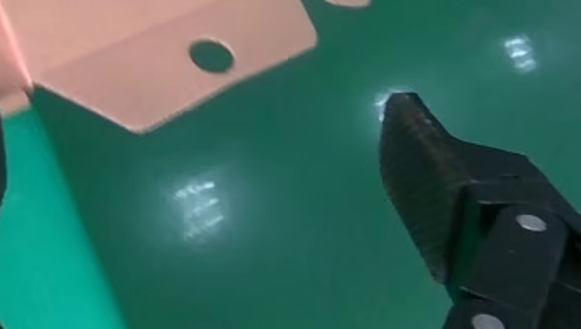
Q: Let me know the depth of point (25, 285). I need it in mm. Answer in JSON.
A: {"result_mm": 337}
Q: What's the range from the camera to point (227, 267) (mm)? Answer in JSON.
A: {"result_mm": 429}
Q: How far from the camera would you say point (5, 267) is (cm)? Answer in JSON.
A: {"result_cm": 33.0}
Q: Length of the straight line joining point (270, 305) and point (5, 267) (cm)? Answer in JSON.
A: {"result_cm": 17.5}
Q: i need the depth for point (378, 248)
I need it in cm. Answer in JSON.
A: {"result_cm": 53.2}
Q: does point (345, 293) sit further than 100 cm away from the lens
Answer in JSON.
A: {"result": false}
